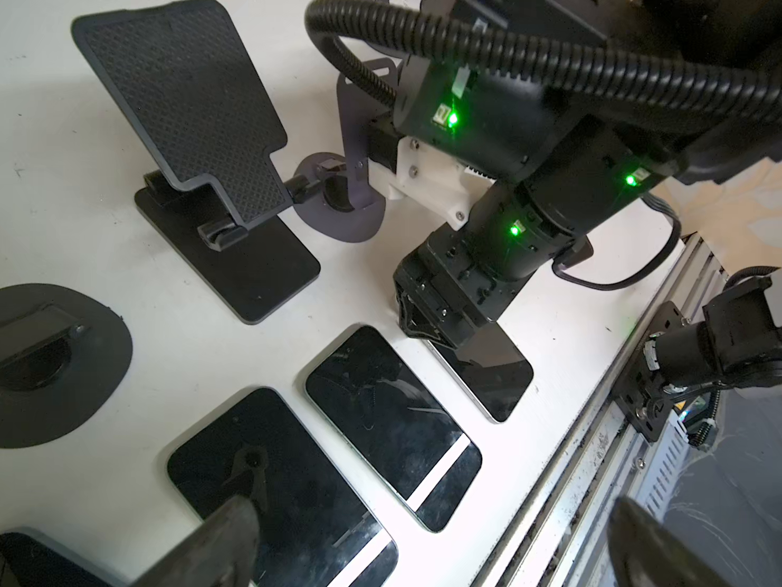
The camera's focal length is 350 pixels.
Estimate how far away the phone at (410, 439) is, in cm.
26.0
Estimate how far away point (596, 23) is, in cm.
11.2
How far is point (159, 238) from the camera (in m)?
0.244
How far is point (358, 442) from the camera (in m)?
0.252
